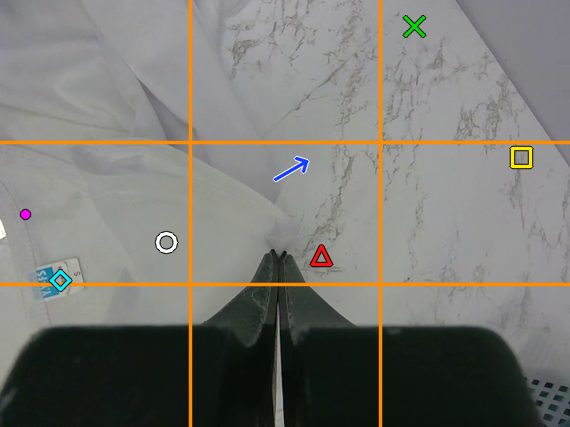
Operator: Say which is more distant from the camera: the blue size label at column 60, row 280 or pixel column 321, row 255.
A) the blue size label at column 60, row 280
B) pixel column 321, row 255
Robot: B)
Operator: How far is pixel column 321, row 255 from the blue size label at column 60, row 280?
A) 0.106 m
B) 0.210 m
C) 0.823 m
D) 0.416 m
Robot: B)
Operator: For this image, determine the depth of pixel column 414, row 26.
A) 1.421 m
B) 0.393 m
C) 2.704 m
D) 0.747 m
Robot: B)
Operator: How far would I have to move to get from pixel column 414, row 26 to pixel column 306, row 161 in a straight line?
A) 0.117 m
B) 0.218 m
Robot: B)
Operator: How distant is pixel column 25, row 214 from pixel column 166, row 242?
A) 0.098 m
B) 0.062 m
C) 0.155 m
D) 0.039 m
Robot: A)
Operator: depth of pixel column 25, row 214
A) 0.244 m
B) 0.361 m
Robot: A)
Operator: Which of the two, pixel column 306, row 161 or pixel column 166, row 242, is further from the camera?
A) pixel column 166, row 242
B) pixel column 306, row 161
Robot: B)
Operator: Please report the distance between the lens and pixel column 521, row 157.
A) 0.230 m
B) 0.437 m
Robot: B)
